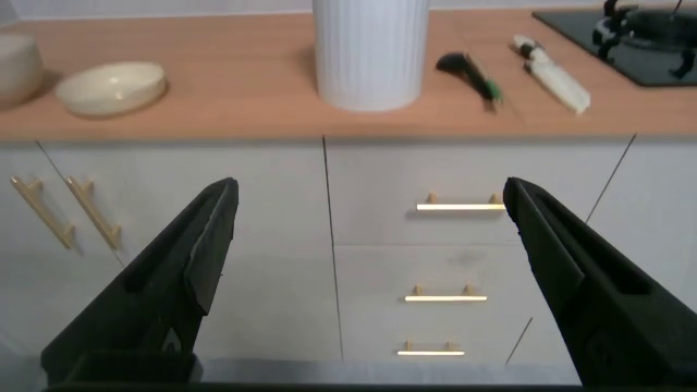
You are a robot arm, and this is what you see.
Question: Is the surface at (564,184) set back farther from the camera than the surface at (23,264)? Return a boolean.
Answer: False

Question: does the drawers at (457,207) exceed 40 inches in distance from the camera
Return a boolean.
Answer: False

Question: Depth check: which is nearer the camera, the surface at (468,371) or the surface at (411,249)?
Answer: The surface at (411,249)

Question: In this image, which is closer: the surface at (569,57) or the surface at (110,39)?
Answer: The surface at (569,57)

